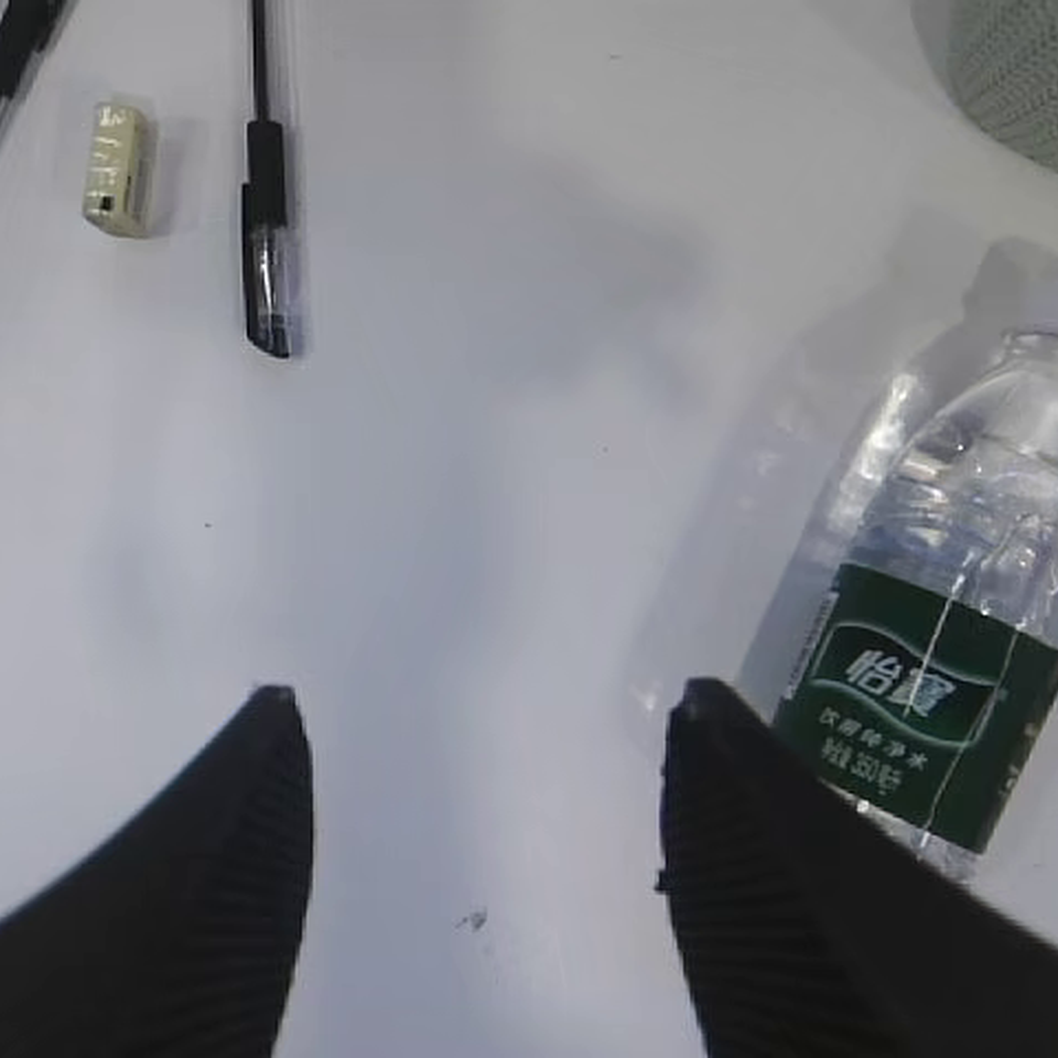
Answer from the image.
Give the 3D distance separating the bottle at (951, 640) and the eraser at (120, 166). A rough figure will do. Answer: It's about 10 in.
